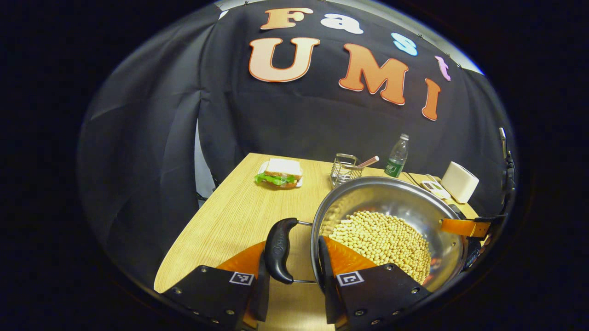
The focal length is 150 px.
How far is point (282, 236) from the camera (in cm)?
11.3
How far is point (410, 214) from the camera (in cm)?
21.0
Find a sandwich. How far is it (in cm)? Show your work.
Location: (281, 175)
Edge pixels: (264, 170), (302, 176)
Span in the image = sqrt((302 - 264)^2 + (176 - 170)^2) = 38 px
True span: about 10.8 cm
Depth = focal length * true span / span in the image = 150 * 10.8 / 38 = 42.6 cm
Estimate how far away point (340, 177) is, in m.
0.432
